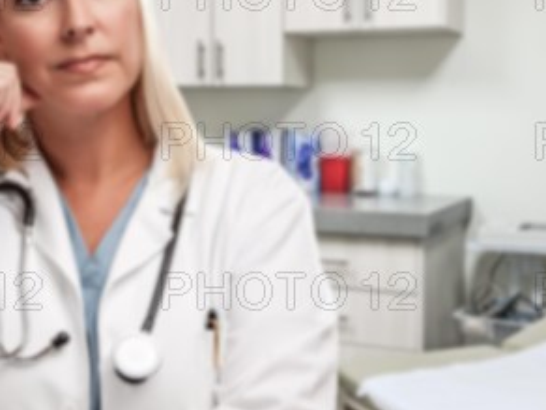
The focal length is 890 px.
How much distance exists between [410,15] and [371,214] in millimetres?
661

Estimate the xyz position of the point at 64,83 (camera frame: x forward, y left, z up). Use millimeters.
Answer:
(1052, 241, 141)

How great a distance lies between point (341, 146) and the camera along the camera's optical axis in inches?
122

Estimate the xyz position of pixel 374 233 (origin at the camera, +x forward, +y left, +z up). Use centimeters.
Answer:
(255, -29, -8)

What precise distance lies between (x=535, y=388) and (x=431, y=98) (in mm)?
1720

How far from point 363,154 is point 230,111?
559 mm

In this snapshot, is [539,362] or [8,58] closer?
[8,58]

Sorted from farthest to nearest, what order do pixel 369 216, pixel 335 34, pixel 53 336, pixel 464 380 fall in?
pixel 335 34, pixel 369 216, pixel 464 380, pixel 53 336

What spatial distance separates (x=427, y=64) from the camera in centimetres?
295

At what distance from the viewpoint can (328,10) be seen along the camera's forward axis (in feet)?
9.39

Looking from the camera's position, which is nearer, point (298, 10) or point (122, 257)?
point (122, 257)

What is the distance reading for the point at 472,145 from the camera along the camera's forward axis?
289cm

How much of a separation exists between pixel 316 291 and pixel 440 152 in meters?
2.00

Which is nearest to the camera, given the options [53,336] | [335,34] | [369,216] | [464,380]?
[53,336]

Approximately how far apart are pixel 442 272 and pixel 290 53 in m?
0.91

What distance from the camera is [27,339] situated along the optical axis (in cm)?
99

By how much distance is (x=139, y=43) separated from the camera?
1.08m

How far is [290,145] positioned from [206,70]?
1.27 feet

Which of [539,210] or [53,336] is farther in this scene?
[539,210]

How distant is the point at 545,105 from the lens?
9.01 feet

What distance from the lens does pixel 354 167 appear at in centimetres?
302

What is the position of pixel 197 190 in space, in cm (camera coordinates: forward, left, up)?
(108, 9, 2)

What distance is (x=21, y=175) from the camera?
3.59 feet
